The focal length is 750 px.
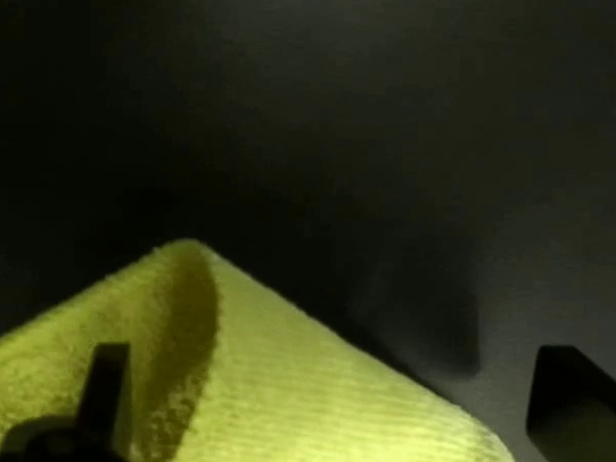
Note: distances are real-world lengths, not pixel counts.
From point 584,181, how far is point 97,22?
11.5cm

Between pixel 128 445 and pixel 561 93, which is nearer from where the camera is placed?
pixel 128 445

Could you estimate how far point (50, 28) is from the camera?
14.9cm

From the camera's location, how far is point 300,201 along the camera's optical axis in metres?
0.17

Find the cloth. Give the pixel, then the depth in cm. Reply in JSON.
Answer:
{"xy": [292, 426], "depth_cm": 15.3}

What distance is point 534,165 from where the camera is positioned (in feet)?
0.60

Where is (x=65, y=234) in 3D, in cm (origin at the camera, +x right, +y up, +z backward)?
(-5.2, -0.1, -15.5)

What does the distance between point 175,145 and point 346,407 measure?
0.07 metres

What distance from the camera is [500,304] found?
184 mm

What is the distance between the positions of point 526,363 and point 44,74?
12.9 cm

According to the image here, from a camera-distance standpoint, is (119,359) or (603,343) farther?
(603,343)

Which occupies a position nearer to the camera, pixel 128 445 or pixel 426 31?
pixel 128 445

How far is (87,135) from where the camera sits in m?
0.15

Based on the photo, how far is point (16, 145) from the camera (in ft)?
0.49

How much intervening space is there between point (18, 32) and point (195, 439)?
9.0cm

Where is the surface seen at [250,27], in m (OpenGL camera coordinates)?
(-0.012, 0.043, -0.160)

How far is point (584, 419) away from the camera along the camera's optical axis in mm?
146

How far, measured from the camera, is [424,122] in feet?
0.57
